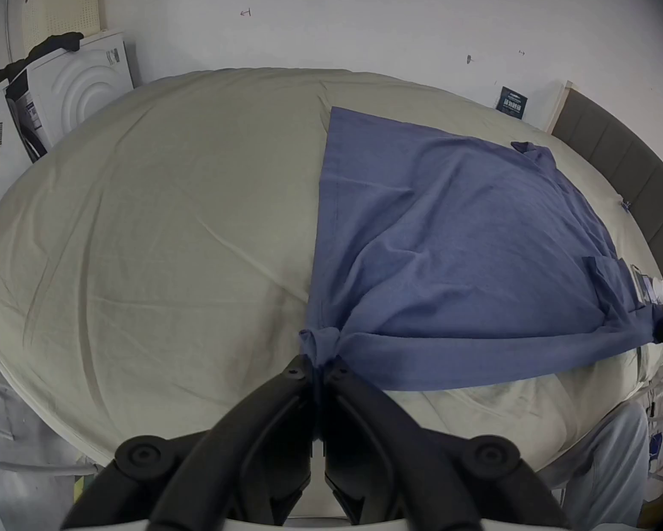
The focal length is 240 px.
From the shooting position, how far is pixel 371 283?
193 millimetres

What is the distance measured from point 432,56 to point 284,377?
123.4 centimetres

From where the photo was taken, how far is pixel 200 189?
9.92 inches

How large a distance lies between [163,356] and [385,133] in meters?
0.416

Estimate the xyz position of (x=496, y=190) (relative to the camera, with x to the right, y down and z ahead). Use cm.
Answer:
(23.8, -10.3, 28.7)

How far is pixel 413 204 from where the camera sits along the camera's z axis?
248 millimetres

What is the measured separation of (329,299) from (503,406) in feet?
0.558

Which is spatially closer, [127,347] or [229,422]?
[229,422]

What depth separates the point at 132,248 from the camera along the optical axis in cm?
19.4

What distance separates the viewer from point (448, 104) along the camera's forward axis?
0.592m

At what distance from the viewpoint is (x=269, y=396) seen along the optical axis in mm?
75

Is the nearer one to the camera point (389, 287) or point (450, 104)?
point (389, 287)

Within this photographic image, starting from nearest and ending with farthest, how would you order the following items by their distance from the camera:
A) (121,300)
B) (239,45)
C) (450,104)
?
(121,300) → (450,104) → (239,45)

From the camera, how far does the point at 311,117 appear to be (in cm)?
38.7

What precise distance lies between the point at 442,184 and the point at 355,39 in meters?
0.936

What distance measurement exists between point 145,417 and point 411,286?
0.227 m

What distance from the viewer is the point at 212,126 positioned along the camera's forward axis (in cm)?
35.2

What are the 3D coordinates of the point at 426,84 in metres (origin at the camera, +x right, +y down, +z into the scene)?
(0.444, -0.798, 0.836)

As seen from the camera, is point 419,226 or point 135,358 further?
point 419,226

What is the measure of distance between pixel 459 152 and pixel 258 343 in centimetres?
38.9

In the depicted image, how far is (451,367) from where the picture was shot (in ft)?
0.497

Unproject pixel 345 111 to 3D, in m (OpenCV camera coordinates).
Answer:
(0.030, -0.288, 0.396)

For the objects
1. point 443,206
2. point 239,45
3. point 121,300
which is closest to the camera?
point 121,300
